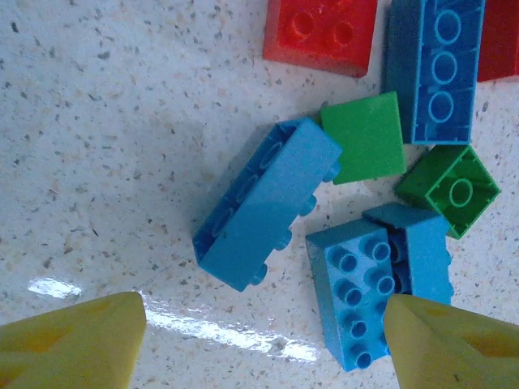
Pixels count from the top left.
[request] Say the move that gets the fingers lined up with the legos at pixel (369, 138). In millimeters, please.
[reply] right: 40, up: 37
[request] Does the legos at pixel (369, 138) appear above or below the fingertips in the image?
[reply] above
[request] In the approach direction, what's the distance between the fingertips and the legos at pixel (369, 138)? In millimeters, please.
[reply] 52
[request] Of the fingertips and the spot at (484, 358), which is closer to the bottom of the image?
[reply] the spot at (484, 358)
